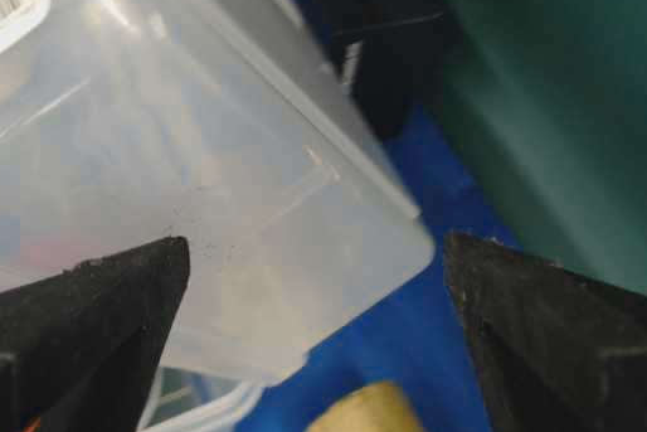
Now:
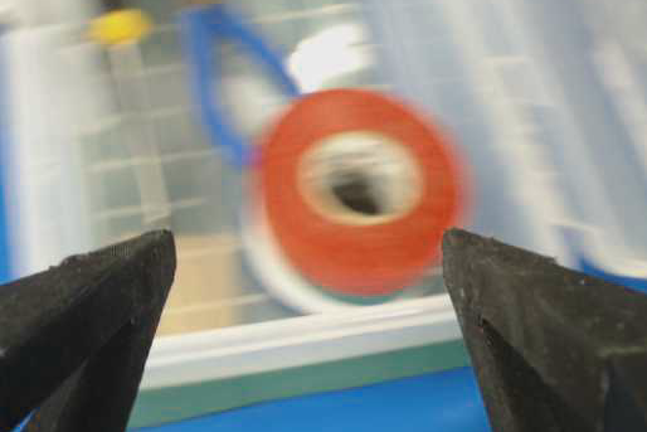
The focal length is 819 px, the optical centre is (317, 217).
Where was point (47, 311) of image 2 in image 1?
on the gripper
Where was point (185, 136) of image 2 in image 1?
out of view
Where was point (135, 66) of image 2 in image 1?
out of view
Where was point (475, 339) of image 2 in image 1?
on the gripper
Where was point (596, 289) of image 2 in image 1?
on the gripper
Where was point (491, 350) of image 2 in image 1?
on the gripper
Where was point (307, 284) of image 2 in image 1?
out of view
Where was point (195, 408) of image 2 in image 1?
out of view
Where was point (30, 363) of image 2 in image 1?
on the gripper
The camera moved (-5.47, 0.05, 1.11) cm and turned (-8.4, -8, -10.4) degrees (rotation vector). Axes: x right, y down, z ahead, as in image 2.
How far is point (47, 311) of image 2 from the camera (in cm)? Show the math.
Same point in image 1: it moves with the camera, so can't triangulate
Depth by eye ≈ 10.3 cm
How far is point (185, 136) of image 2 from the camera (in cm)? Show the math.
Same point in image 1: out of view, so can't triangulate
Depth by eye ≈ 37.9 cm
